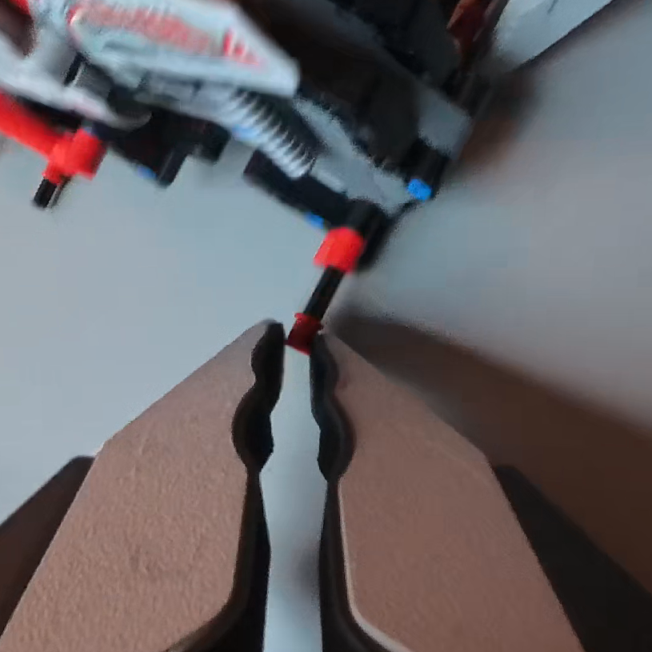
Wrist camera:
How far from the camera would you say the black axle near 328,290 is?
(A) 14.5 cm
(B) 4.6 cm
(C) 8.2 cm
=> A
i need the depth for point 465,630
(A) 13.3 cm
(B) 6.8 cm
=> B
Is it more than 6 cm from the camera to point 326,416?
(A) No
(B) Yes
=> B
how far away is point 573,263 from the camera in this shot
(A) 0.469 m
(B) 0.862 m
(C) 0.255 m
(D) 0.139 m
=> D
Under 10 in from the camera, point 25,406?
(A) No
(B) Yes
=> B
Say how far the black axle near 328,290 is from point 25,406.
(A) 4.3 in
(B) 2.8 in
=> A
